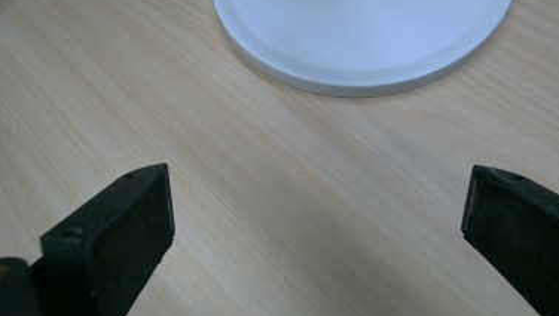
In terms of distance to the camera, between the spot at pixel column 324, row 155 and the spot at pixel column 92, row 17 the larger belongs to the spot at pixel column 92, row 17.
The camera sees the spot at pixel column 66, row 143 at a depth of 219 millimeters.
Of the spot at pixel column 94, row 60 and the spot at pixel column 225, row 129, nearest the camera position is the spot at pixel column 225, row 129.
